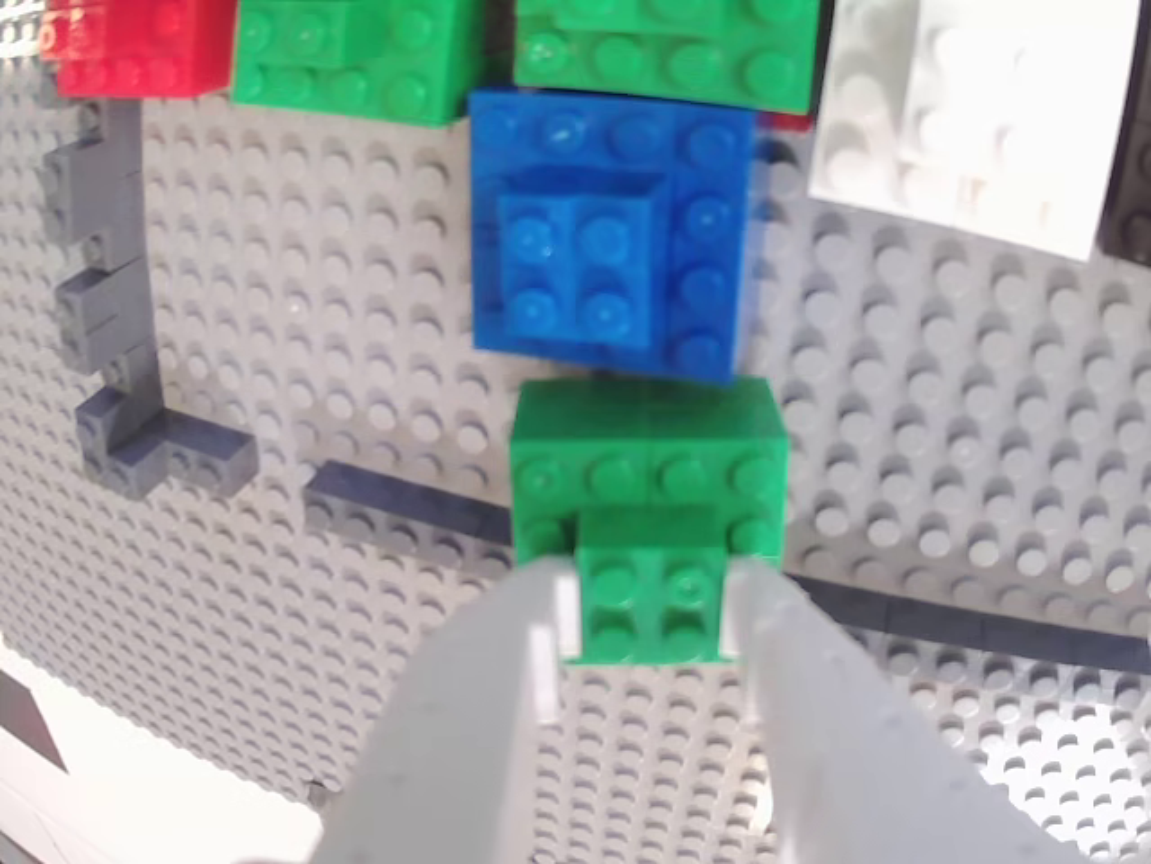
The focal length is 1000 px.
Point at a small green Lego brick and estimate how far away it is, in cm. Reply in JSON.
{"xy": [653, 562], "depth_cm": 11.2}
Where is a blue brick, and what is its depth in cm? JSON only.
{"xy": [608, 198], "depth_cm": 9.6}
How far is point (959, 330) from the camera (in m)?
0.126
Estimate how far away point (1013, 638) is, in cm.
13.9
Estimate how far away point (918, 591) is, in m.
0.145
